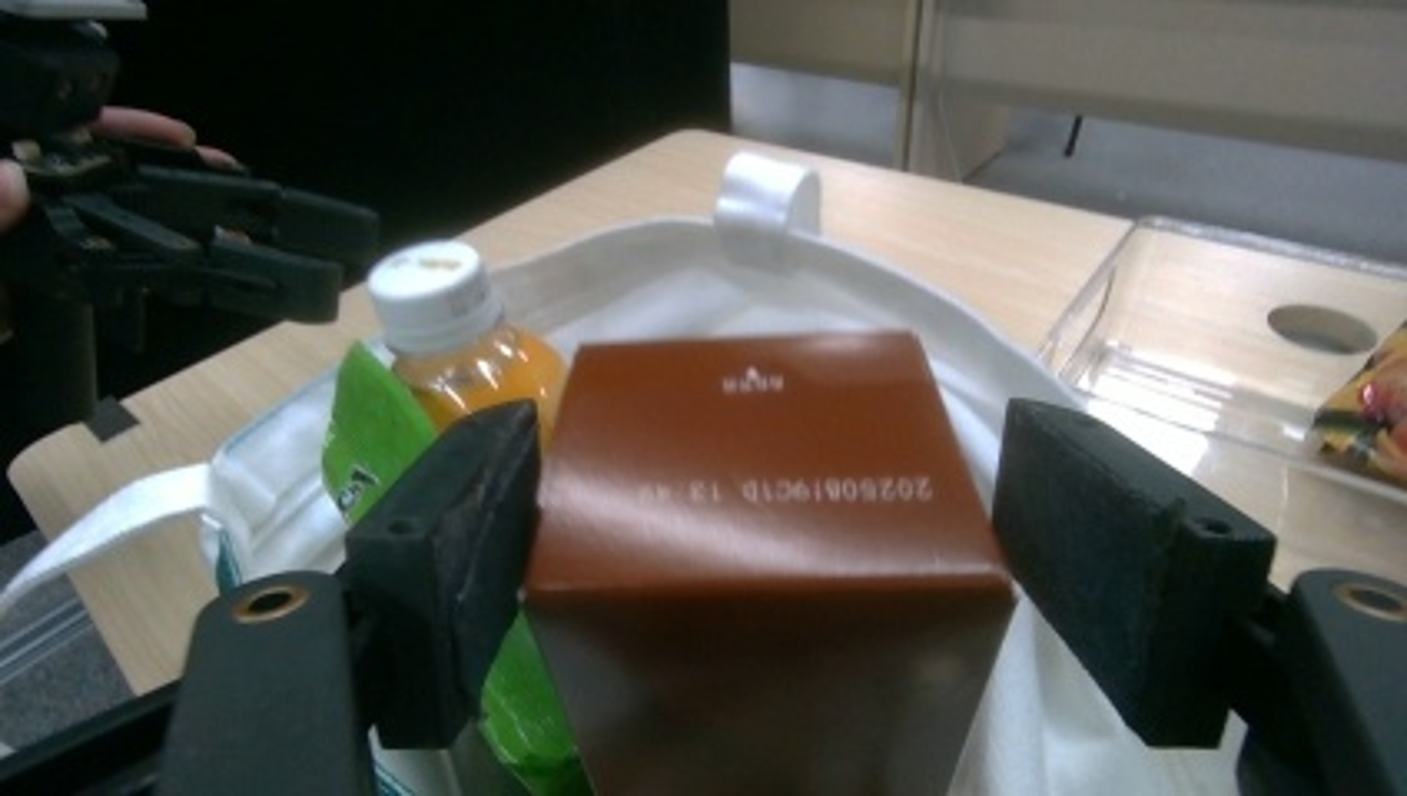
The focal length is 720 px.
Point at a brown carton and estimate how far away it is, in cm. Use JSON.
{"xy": [748, 449], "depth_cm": 9.3}
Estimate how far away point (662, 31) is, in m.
1.432
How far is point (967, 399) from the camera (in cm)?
18.8
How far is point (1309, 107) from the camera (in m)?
1.261
